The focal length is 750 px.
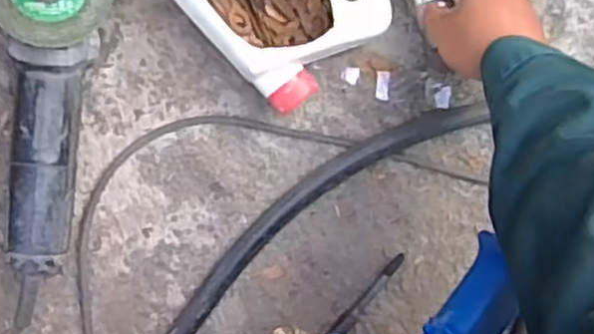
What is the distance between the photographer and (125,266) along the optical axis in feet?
2.290

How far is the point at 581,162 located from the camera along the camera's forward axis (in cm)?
41.3

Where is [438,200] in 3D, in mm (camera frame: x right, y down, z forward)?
(137, 32, 716)

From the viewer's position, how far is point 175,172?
2.297ft

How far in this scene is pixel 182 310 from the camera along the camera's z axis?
27.34 inches

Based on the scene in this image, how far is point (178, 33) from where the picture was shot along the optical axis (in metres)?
0.690

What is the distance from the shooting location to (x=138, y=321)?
0.704m

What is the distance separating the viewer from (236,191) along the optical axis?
2.315 feet

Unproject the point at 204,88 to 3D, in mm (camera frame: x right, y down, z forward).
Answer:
(-83, -73, 696)

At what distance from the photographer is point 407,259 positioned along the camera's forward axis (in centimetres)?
71.7

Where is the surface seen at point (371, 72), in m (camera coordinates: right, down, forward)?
(0.071, -0.090, 0.708)

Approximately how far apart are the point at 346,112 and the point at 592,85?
281mm

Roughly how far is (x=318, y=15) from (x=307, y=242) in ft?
0.693

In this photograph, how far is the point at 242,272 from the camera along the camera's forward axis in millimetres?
705
